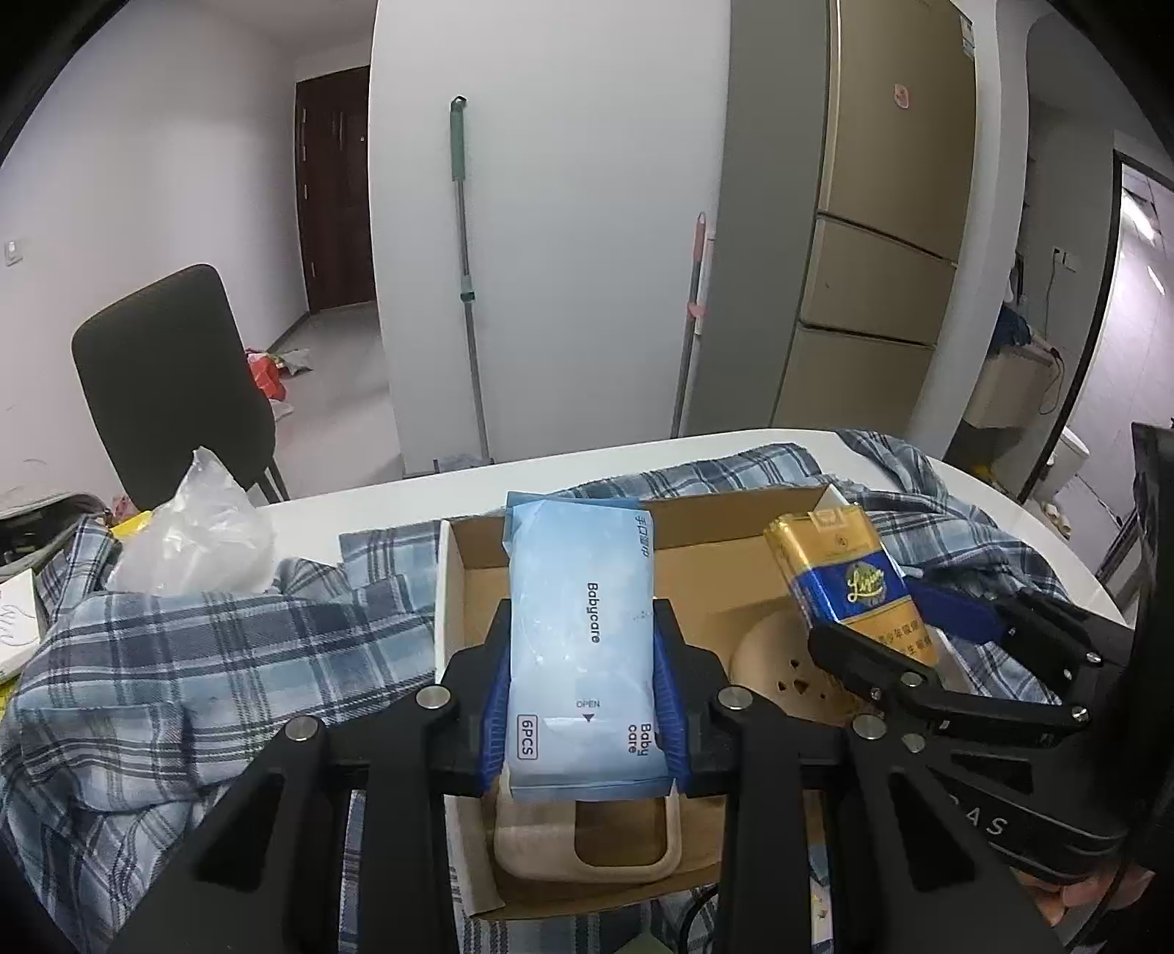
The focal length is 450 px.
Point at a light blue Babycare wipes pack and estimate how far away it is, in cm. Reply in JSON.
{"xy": [580, 730], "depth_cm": 9.0}
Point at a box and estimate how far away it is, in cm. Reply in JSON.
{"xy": [719, 574], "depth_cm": 25.3}
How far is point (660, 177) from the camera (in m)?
0.991
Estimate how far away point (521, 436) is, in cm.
140.3
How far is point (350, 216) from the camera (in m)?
2.742
